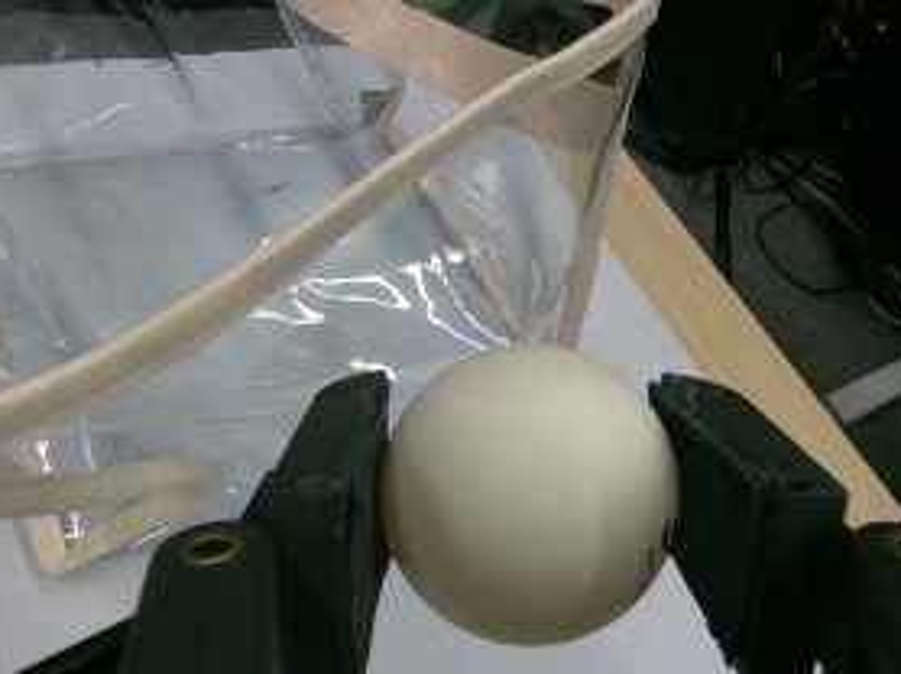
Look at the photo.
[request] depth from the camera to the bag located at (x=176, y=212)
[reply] 14.0 inches
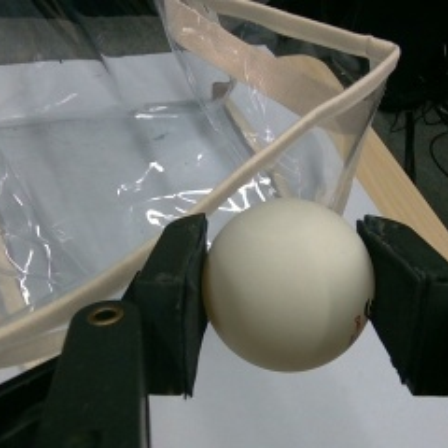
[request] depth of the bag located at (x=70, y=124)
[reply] 14.0 inches
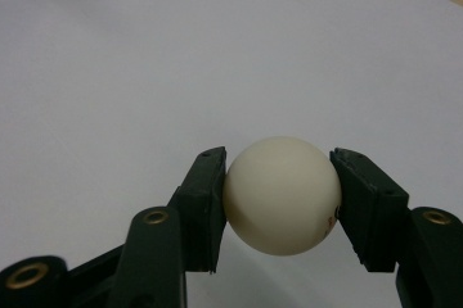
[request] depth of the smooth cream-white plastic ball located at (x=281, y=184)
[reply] 3.2 inches
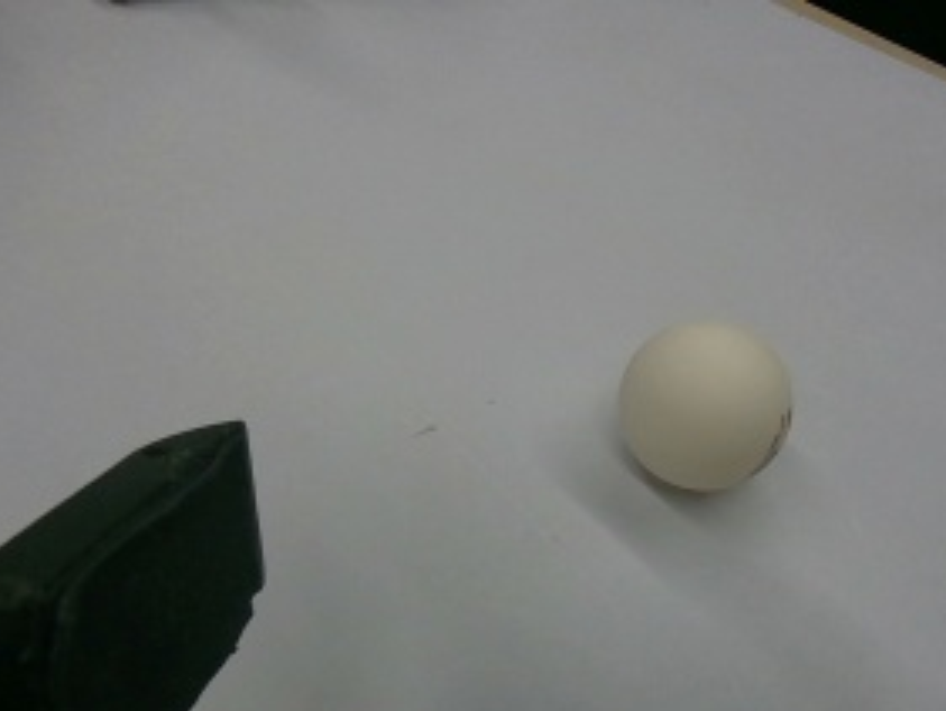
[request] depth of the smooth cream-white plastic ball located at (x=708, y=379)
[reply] 6.1 inches
